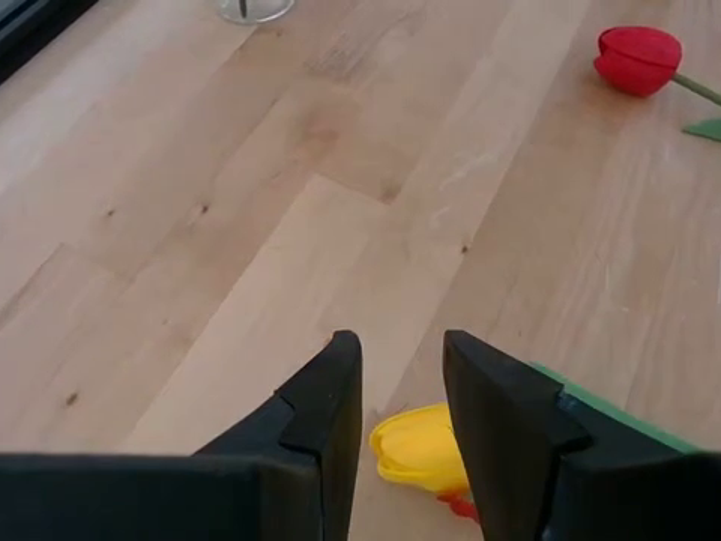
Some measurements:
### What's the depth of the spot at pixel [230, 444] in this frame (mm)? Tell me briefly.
Estimated at 60 mm.

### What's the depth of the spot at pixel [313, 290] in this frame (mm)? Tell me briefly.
Estimated at 242 mm.

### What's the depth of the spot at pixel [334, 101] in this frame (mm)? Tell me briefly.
Estimated at 296 mm.

